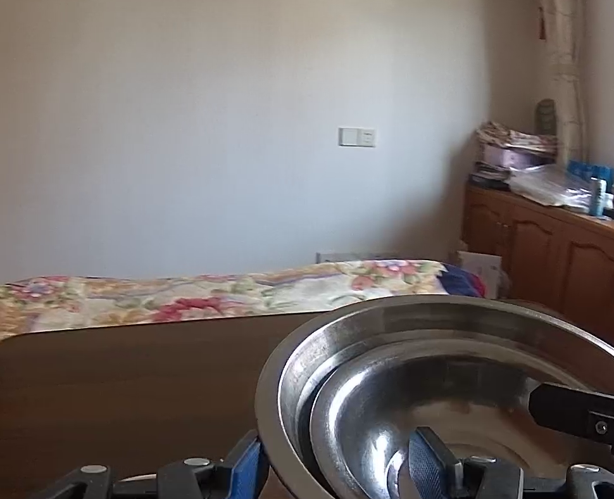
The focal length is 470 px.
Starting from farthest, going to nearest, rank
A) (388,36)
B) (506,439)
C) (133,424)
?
(388,36), (133,424), (506,439)

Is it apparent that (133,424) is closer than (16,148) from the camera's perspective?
Yes

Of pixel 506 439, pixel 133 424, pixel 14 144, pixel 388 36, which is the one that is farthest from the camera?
pixel 388 36

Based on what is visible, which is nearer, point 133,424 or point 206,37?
point 133,424

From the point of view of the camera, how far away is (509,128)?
6.934 feet

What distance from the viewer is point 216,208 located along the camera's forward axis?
6.958 feet

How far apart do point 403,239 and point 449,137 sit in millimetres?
574

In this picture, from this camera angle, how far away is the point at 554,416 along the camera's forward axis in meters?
0.171

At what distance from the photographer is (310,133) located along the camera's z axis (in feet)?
6.969

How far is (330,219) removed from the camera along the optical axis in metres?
2.240

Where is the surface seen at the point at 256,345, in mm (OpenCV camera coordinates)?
(-49, 91, 444)

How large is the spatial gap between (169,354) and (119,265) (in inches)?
71.50

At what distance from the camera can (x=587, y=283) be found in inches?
58.03

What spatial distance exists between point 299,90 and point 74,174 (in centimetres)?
107.2

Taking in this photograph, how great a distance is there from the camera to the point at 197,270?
2169 millimetres

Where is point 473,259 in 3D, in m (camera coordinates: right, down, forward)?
(0.773, 0.032, 2.121)

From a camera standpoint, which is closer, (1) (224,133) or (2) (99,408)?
(2) (99,408)

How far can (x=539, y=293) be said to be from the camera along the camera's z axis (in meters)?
1.748

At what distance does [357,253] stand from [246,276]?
94.2cm

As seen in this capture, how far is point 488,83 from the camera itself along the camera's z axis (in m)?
2.214

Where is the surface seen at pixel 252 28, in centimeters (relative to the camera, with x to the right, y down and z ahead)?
(-25.6, -100.0, 195.5)

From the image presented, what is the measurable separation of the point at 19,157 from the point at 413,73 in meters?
1.869

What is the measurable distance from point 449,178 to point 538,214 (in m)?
0.623
